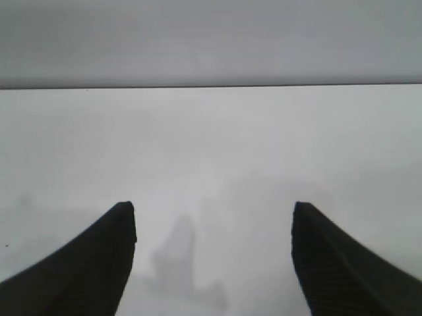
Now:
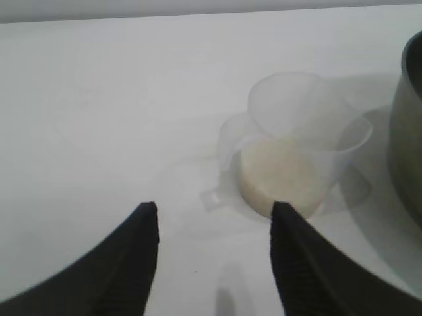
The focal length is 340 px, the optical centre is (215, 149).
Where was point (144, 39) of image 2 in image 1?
[39, 155]
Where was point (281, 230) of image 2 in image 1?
on the gripper
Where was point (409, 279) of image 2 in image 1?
out of view
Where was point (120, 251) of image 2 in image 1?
on the gripper
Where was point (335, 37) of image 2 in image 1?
[314, 161]
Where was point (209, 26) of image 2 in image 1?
[148, 124]
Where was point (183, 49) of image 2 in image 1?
[99, 185]
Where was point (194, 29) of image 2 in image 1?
[124, 130]
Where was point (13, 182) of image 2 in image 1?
out of view
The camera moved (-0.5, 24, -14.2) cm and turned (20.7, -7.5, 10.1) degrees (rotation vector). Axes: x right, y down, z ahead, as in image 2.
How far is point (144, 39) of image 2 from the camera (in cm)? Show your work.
In image 1: (39, 155)
Lens distortion: small
With the camera's turn undone = (39, 155) rotated by (-20.7, 7.5, -10.1) degrees = (94, 309)
Disparity in y = 309 − 39 = 270 px
Pixels from centre = 309 − 149 = 160 px
Depth = (focal length × move down − pixels from centre × move ahead) ÷ disparity = (340 × 24 − 160 × (-14.2)) ÷ 270 = (8160 − (-2272)) ÷ 270 = 10432 ÷ 270 = 38.6 cm
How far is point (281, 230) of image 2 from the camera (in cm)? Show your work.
In image 1: it moves with the camera, so can't triangulate
Depth ≈ 10.7 cm
